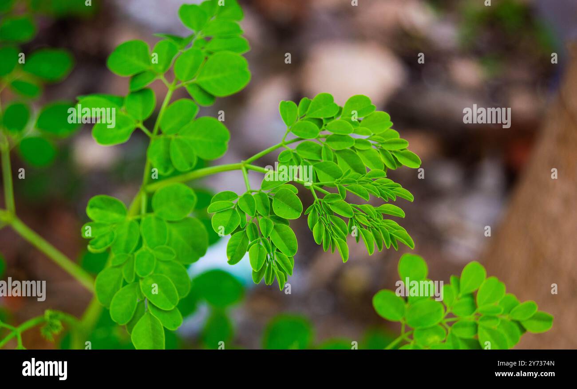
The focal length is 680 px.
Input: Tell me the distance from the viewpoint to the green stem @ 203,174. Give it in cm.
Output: Approximately 24.0 cm
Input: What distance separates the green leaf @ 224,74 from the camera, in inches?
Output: Approximately 9.6 in
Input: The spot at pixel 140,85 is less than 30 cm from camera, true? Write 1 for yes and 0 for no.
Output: 1
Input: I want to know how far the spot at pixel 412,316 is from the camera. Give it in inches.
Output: Approximately 10.1 in
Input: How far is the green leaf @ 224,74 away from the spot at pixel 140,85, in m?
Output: Approximately 0.030 m
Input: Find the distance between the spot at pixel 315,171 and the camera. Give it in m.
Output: Approximately 0.228 m
